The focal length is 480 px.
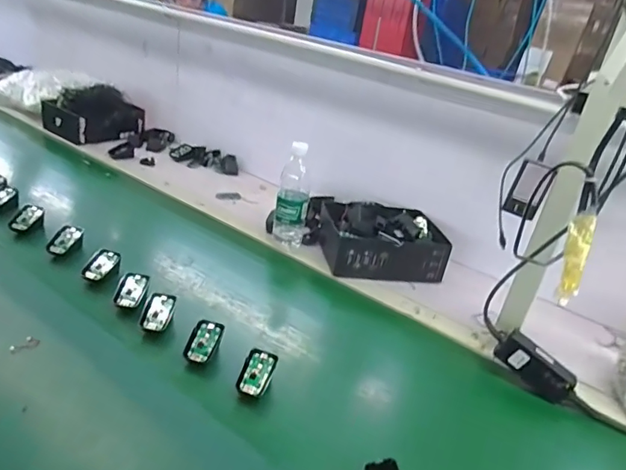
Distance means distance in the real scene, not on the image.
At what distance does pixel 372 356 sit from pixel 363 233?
0.310 m

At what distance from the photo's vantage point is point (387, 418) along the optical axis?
1.081 m

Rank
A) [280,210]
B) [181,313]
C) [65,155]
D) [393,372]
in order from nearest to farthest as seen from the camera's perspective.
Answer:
[181,313] → [280,210] → [393,372] → [65,155]

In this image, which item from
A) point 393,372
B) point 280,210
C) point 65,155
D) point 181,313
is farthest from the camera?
point 65,155

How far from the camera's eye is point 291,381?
2.275 ft

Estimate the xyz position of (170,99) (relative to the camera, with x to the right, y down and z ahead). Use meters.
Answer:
(-0.452, -0.431, 1.509)

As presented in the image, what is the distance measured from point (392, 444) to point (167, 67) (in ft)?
4.103

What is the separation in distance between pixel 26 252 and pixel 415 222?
81.4 centimetres

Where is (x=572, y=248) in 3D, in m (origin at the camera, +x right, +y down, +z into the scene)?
(0.195, 0.010, 0.361)

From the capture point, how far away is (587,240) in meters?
0.359

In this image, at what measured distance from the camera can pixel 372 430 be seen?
3.578 feet

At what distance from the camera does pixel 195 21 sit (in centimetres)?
141.3

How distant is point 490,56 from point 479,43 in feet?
0.147

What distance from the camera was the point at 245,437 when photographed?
64.6 cm

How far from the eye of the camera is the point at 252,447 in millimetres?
645

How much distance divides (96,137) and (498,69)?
1.170 metres

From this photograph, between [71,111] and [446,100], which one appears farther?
[71,111]

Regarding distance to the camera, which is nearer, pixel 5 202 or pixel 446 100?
pixel 5 202

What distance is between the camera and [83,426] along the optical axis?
0.584 m

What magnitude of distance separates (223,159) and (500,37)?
32.51 inches

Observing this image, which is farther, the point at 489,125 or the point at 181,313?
the point at 489,125

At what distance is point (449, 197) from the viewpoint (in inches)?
49.79

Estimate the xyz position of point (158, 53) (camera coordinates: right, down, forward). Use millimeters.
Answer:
(-484, -569, 1490)
